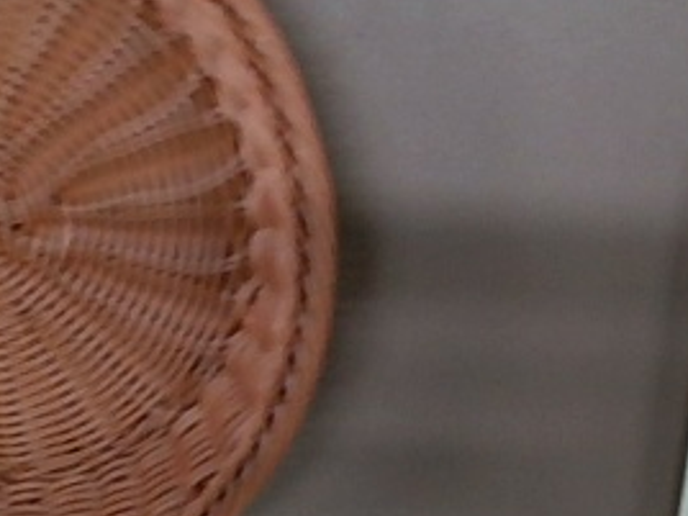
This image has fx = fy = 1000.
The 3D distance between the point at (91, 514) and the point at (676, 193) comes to 255 mm.
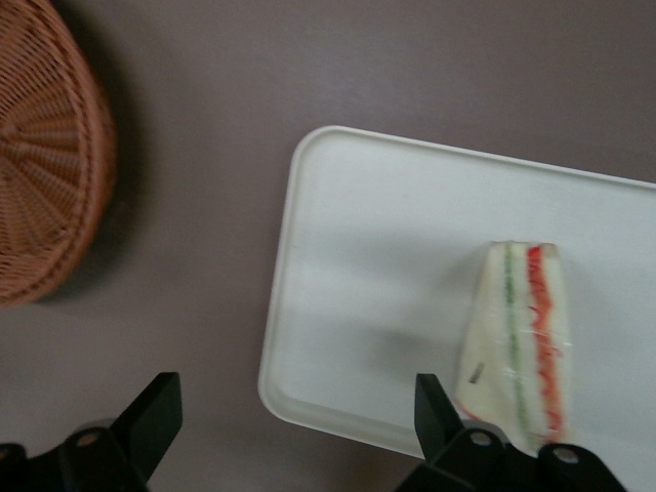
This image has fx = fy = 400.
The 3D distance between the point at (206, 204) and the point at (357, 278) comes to 145 mm.
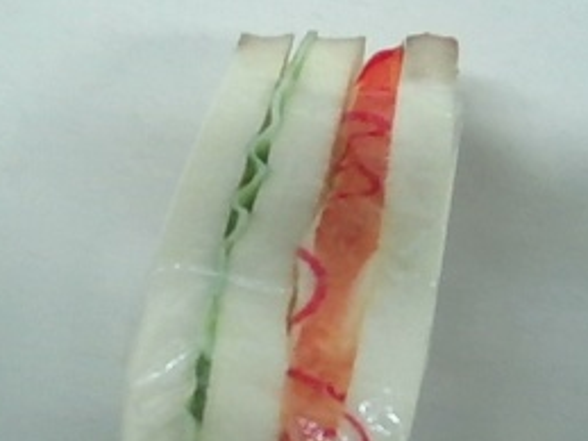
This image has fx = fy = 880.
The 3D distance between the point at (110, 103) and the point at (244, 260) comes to 113 mm.
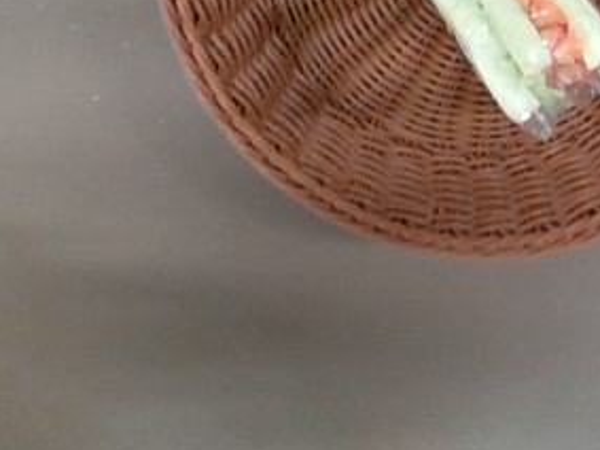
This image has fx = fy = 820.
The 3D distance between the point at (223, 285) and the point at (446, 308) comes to 134 mm.
